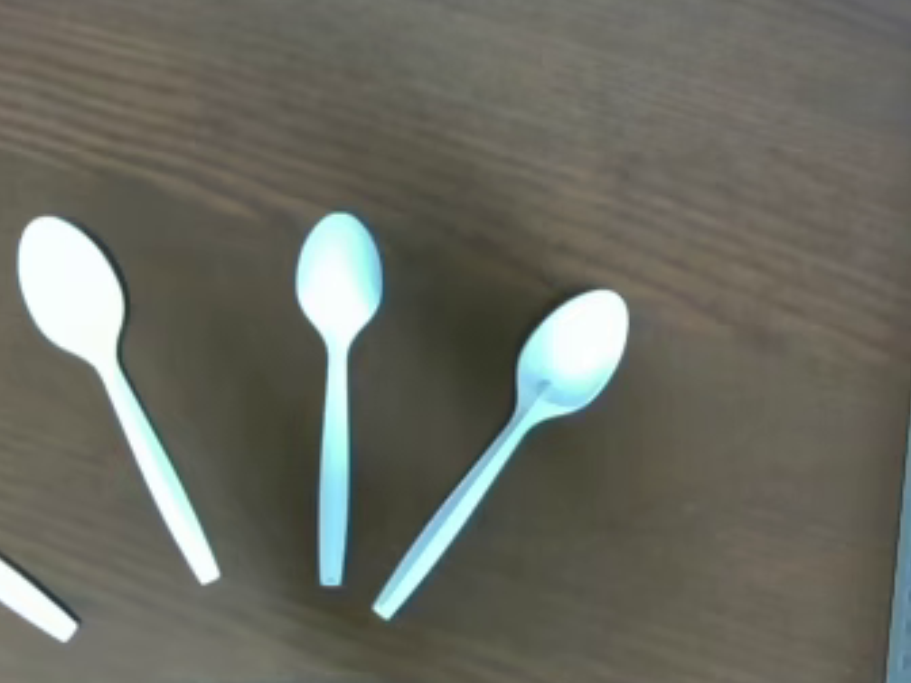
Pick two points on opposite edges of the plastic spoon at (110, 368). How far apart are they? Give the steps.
True span ≈ 16.9 cm
Edges: (36, 219), (215, 578)
Span in pixels = √((215 - 36)² + (578 - 219)²) = 401 px
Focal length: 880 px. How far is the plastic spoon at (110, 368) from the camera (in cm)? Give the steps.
Distance = focal length · true span / span in pixels = 880 · 16.9 / 401 = 37.1 cm
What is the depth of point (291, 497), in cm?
35.8
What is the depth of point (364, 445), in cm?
36.7
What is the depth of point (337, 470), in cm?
35.9
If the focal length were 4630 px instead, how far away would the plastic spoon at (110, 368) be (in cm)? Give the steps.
Distance = focal length · true span / span in pixels = 4630 · 16.9 / 401 = 195.1 cm
